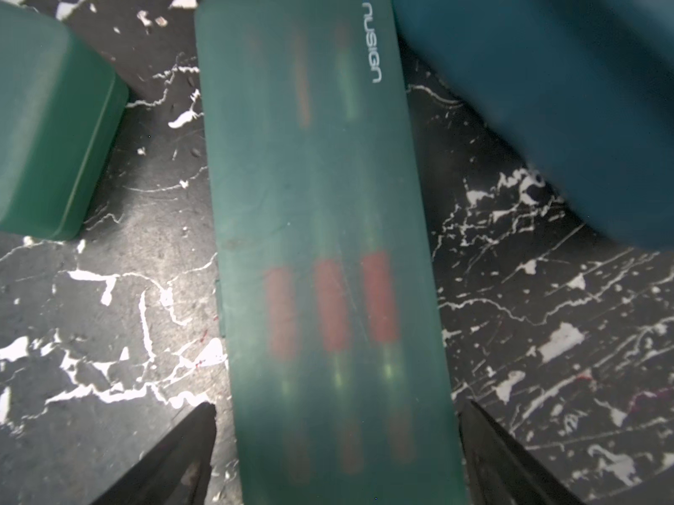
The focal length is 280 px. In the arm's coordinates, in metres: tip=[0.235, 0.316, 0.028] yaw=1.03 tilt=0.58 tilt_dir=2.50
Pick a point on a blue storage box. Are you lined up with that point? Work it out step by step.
Blue storage box: at (602, 109)
Going straight down, the gripper lands at: (339, 416)
Error right in the image: about 0.067 m
Error up in the image: about 0.085 m
Image right, in the arm's axes = (cos(yaw), sin(yaw)) = (cos(1.03), sin(1.03)) = (0.515, 0.857)
Image up, in the arm's axes = (-sin(yaw), cos(yaw)) = (-0.857, 0.515)
Move = error right * image right + error up * image up = 0.067 * (0.515, 0.857) + 0.085 * (-0.857, 0.515) = (-0.038, 0.101) m
New position = tip + move = (0.235, 0.316) + (-0.038, 0.101) = (0.197, 0.417) m
Distance to move = sqrt((-0.038)^2 + 0.101^2) = 0.108 m
Lined up (within 0.02 m)? 0.108 >= 0.02, so no
